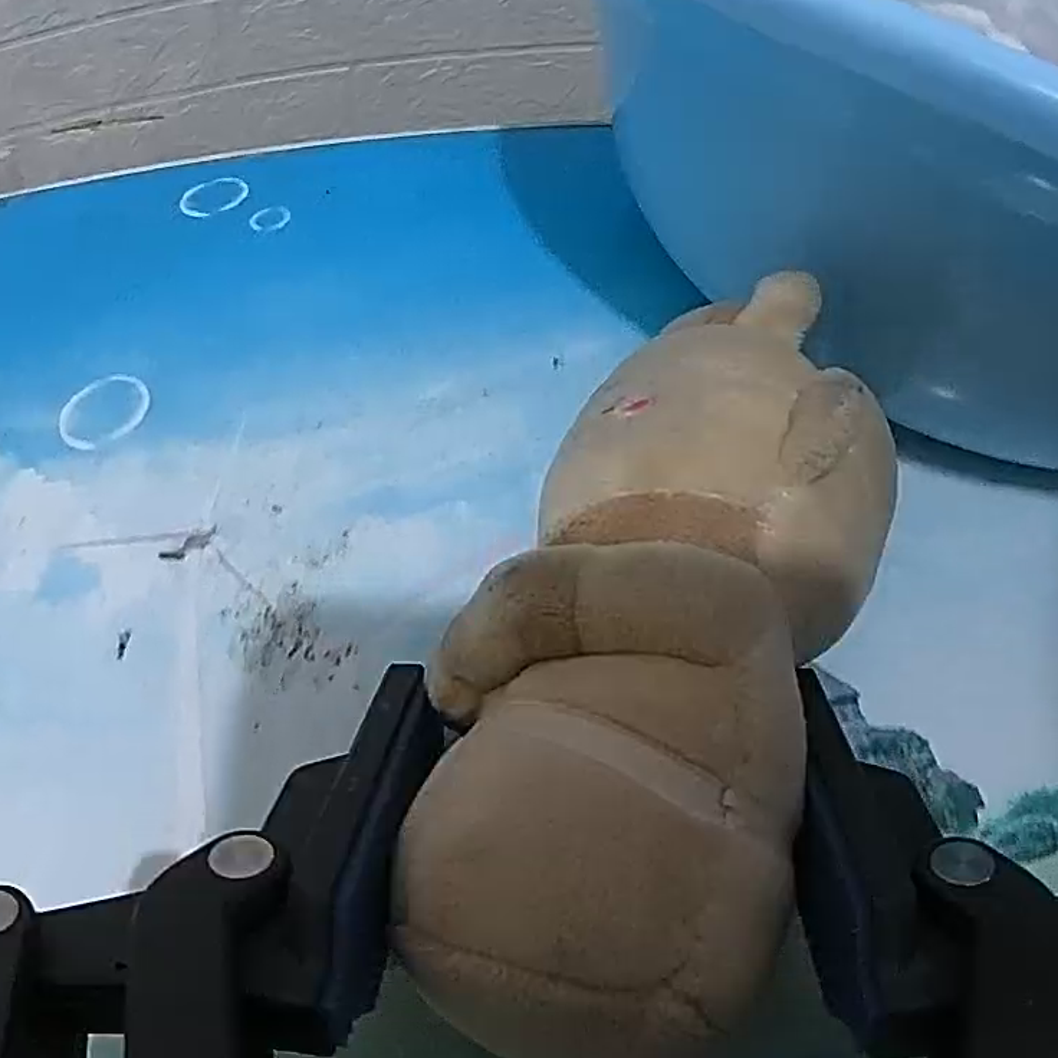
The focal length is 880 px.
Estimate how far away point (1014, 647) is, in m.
0.148
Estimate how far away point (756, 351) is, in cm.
12.0
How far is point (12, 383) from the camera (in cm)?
17.0
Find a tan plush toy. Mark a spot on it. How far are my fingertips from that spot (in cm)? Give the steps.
Where the fingertips would meet: at (593, 690), depth: about 13.1 cm
Tan plush toy: at (592, 857), depth: about 7.4 cm
Forward = object depth - fingertip depth = 7.4 - 13.1 = -5.7 cm
Right of the fingertips: about 0.0 cm
Down from the fingertips: about 0.1 cm
Distance = sqrt(forward^2 + right^2 + down^2) = sqrt((-5.7)^2 + 0.0^2 + 0.1^2) = 5.7 cm
